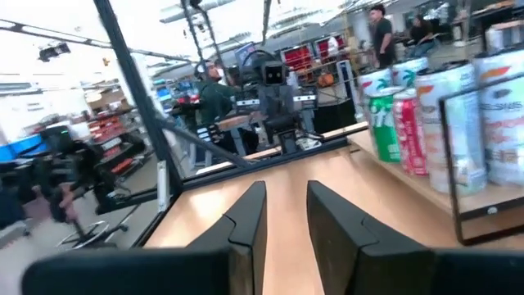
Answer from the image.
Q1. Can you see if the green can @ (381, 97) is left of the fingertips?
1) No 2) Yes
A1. 1)

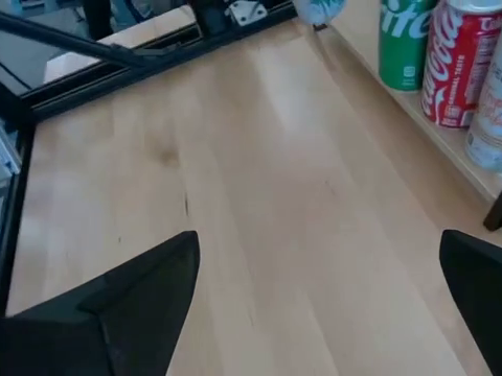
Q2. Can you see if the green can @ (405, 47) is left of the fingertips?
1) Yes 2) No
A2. 2)

